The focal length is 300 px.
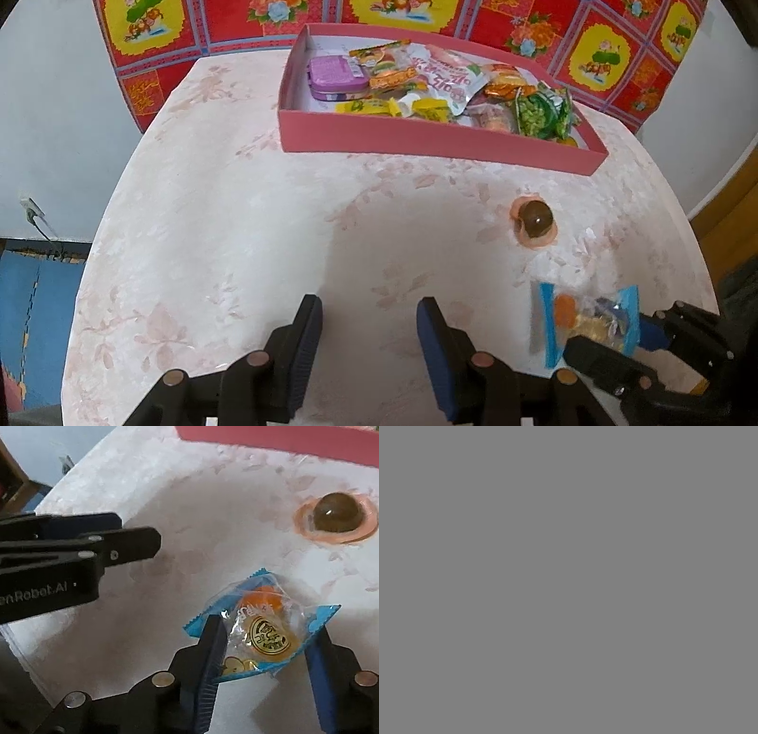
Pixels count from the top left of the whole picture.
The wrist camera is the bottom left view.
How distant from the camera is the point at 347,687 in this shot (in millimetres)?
70

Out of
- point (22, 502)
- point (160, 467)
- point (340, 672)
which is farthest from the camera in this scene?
point (22, 502)

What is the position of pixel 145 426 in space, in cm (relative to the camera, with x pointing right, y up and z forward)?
(-5.8, 16.6, 30.0)

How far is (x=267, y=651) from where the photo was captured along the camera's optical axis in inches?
4.04

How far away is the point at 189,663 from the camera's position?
0.092 metres

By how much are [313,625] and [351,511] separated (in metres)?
0.077

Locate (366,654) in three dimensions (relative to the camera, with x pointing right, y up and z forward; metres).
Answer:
(0.076, -0.036, 0.113)

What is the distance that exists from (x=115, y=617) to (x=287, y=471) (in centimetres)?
14.8

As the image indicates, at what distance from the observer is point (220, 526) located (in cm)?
18.3

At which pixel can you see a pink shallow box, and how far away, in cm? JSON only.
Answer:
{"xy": [339, 450], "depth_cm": 16.6}

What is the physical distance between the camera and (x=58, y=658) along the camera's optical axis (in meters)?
0.181

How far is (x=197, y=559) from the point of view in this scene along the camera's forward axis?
176 millimetres

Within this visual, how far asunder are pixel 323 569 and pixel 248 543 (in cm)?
4.7

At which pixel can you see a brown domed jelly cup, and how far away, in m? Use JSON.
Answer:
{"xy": [336, 515], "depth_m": 0.141}

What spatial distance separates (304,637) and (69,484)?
285 millimetres

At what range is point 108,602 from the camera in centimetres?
18.7

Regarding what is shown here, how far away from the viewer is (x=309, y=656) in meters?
0.096

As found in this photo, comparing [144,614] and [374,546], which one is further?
[144,614]

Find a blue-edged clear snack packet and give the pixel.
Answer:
(266,633)

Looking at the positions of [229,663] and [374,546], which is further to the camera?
[374,546]
